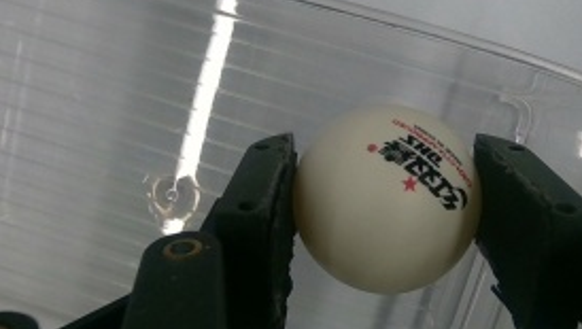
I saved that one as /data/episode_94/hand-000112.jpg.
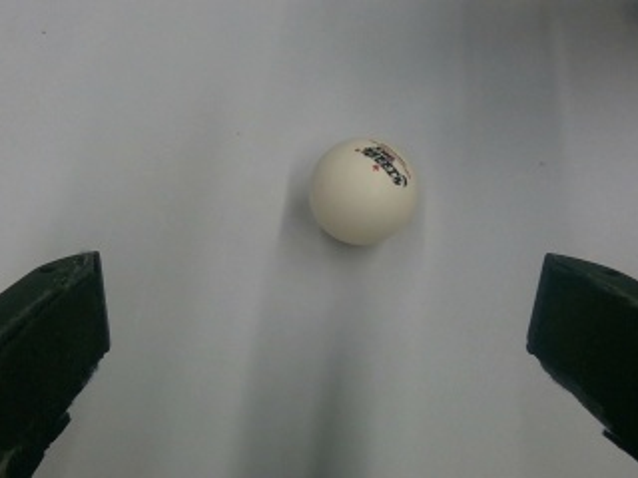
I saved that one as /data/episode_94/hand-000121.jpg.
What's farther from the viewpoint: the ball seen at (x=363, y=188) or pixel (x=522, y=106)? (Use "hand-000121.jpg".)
Pixel (x=522, y=106).
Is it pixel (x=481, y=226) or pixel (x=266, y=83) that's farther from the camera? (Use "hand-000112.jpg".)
Pixel (x=266, y=83).
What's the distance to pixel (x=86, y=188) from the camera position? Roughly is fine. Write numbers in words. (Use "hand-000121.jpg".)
Nineteen centimetres.
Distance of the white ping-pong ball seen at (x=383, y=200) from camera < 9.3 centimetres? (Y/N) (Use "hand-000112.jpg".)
Y.
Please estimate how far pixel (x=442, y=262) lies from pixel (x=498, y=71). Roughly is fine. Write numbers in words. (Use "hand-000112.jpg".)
Twelve centimetres.
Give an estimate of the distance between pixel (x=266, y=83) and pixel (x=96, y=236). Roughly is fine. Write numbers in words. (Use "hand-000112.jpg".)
Eleven centimetres.
